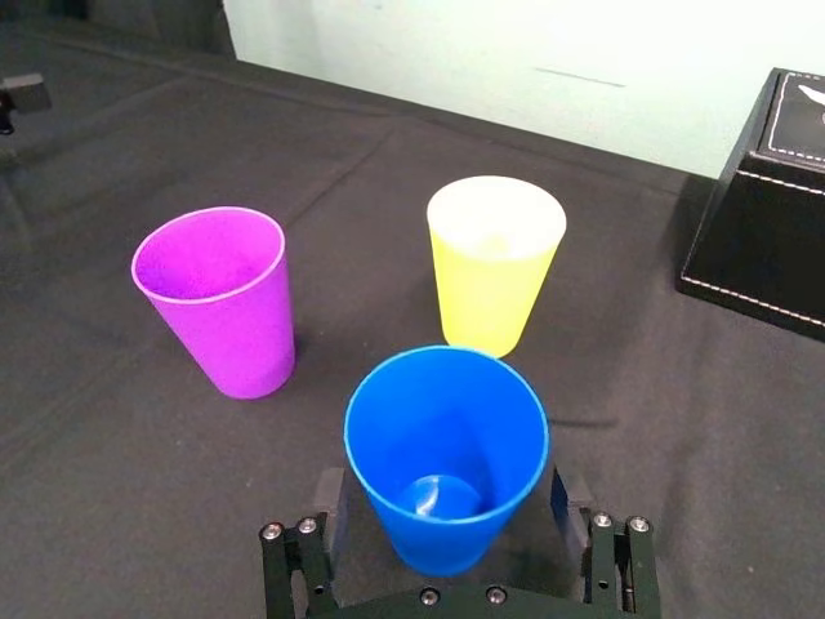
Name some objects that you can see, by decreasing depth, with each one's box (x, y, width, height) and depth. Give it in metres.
black leather box: [677, 70, 148, 270], 0.275 m
yellow plastic cup: [427, 175, 139, 182], 0.274 m
purple plastic cup: [131, 206, 164, 192], 0.260 m
blue plastic cup: [344, 346, 206, 230], 0.216 m

